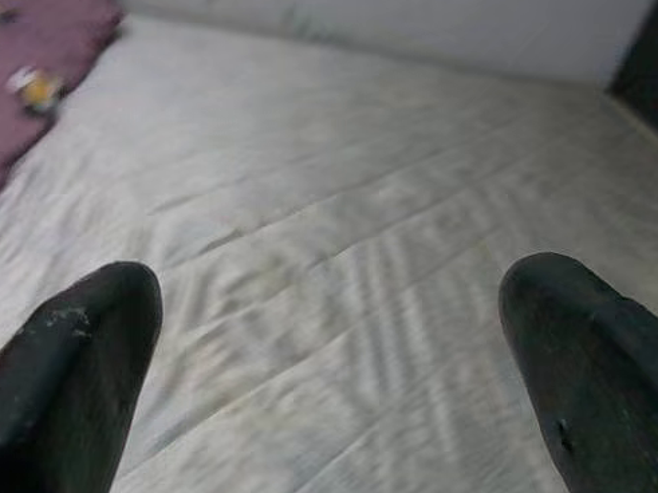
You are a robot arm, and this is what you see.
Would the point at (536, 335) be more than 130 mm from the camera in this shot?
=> no
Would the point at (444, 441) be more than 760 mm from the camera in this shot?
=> no
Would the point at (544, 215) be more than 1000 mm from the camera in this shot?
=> no
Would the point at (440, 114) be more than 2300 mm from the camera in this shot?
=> no
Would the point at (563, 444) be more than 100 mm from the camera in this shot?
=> no
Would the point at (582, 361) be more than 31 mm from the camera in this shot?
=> yes
